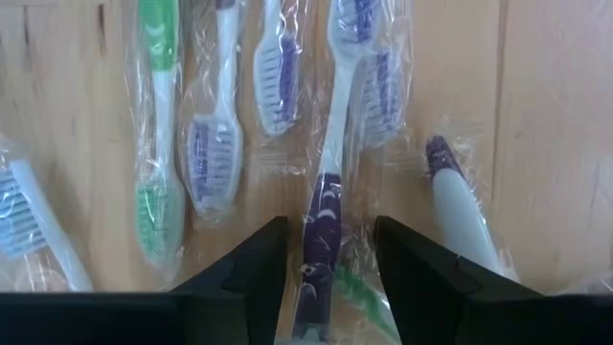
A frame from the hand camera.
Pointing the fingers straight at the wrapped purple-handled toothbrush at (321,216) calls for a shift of 6 millimeters to the left and 12 millimeters up.
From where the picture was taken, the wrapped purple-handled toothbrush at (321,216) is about 93 millimeters away.
